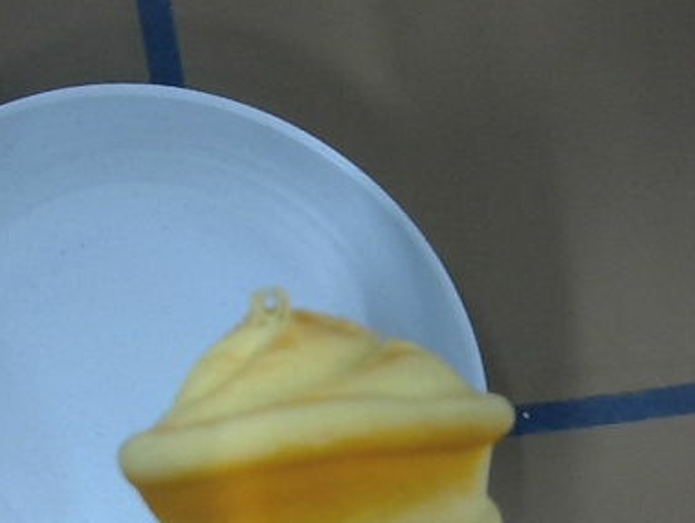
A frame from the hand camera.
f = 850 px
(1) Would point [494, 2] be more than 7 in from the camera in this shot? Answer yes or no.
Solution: Yes.
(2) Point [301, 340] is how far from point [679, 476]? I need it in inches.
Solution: 7.6 in.
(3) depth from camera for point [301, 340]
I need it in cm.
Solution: 12.8 cm.
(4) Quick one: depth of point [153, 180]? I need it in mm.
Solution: 248 mm.
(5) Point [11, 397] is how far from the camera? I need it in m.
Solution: 0.257 m.
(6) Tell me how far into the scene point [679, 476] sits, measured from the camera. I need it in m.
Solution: 0.275 m.
